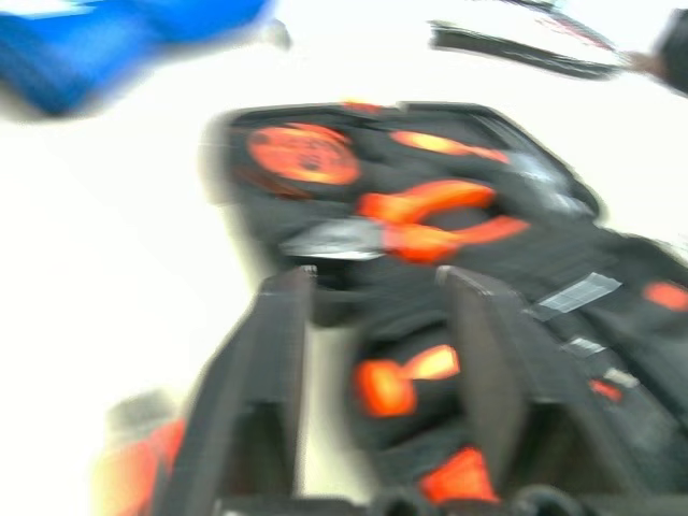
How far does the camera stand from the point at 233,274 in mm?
186

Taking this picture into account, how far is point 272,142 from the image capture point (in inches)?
9.21

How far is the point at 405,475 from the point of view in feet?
0.447

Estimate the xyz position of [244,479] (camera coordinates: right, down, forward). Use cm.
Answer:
(-1.6, 3.6, 6.9)

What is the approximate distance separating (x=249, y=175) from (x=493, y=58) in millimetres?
412

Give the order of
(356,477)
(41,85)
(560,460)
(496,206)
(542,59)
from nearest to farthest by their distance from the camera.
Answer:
(560,460) → (356,477) → (41,85) → (496,206) → (542,59)

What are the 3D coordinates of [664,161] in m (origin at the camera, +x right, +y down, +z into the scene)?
(0.326, -0.098, 0.426)

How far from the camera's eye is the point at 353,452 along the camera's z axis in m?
0.149

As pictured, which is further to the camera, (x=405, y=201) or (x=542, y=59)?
(x=542, y=59)

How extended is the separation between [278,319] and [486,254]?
0.163 metres

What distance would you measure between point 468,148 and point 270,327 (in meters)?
0.249

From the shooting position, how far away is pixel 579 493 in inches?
2.66

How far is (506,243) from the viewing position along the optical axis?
0.229 meters

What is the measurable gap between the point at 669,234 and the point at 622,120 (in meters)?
0.221

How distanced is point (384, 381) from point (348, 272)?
5.4cm

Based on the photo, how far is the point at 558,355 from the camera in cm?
7.1

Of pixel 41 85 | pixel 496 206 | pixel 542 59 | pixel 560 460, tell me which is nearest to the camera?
pixel 560 460

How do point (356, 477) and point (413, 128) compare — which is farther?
point (413, 128)

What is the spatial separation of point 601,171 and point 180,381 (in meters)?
0.377

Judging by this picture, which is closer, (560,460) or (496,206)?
(560,460)

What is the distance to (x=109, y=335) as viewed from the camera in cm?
15.6

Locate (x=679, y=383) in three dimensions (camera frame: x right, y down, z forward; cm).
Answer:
(16.1, 6.0, 20.0)

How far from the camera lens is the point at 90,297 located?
0.164 metres
